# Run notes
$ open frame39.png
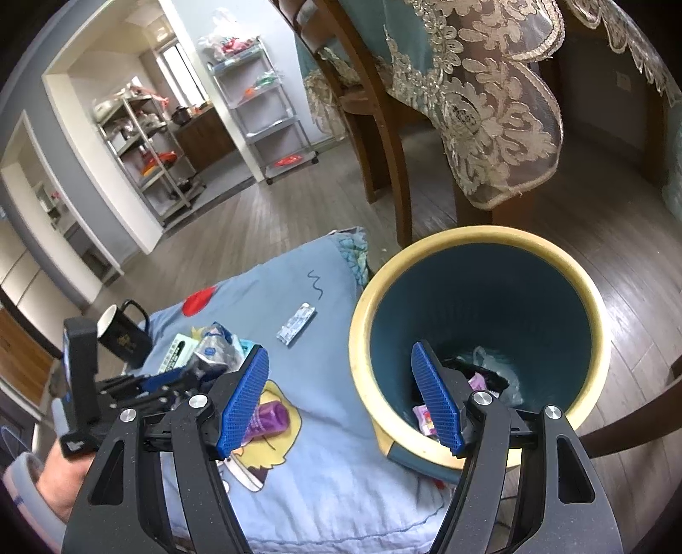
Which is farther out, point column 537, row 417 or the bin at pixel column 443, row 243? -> The bin at pixel column 443, row 243.
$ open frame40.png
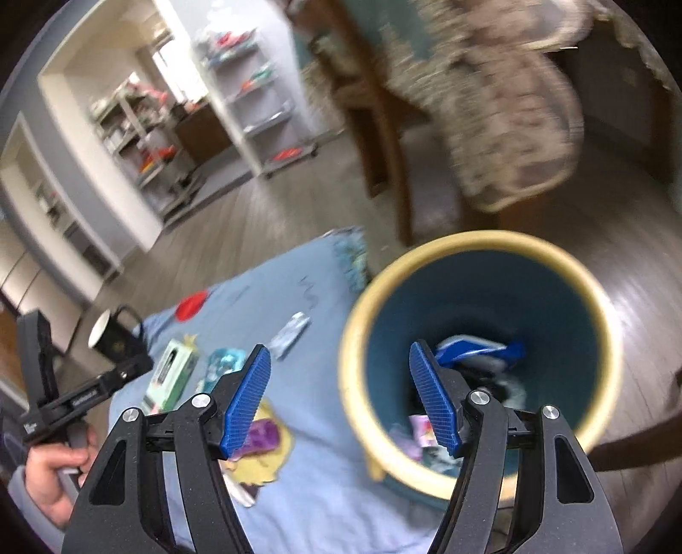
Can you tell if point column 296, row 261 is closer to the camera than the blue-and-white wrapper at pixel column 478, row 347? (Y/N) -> N.
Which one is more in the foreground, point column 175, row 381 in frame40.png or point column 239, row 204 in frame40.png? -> Point column 175, row 381 in frame40.png.
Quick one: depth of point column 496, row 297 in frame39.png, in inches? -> Approx. 12.3 in.
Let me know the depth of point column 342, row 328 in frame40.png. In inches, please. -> Approx. 11.2 in.
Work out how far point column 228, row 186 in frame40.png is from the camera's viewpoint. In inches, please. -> Approx. 68.9 in.
